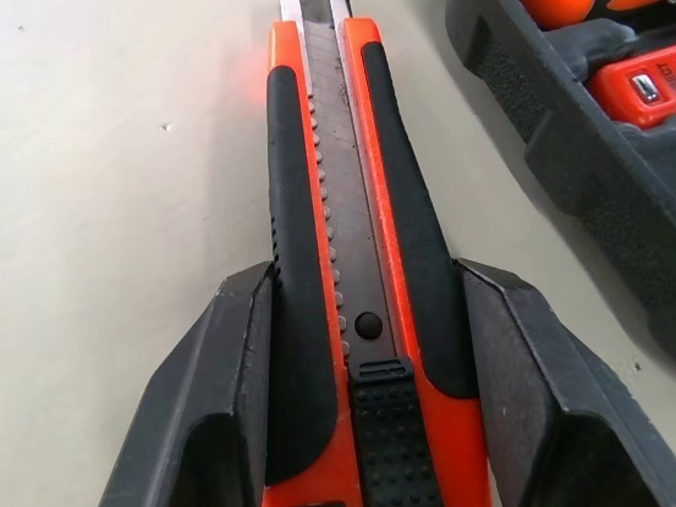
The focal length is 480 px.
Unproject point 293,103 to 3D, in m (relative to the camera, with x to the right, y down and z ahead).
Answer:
(-0.009, -0.032, 0.103)

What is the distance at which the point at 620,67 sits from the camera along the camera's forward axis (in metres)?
0.107

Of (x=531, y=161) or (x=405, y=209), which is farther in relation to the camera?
(x=531, y=161)

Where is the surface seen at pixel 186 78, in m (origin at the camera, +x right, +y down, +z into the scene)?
(-0.040, -0.046, 0.126)

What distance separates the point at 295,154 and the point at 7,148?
73 mm

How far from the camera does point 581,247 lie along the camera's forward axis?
11.4cm

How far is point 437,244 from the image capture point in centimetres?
9.0

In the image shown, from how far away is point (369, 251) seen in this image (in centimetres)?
9.1

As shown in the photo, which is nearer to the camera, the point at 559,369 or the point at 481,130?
the point at 559,369

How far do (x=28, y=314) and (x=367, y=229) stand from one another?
0.072 meters

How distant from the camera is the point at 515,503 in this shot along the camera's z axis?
6.5 cm

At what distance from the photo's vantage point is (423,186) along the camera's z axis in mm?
95

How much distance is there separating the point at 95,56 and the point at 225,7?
0.039 m

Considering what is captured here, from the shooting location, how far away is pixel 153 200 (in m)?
0.111

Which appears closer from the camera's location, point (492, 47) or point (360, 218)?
point (360, 218)

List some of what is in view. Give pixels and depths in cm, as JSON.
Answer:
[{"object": "utility knife", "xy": [344, 238], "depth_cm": 9.2}]

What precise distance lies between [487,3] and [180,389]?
104mm

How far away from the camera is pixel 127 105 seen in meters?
0.121
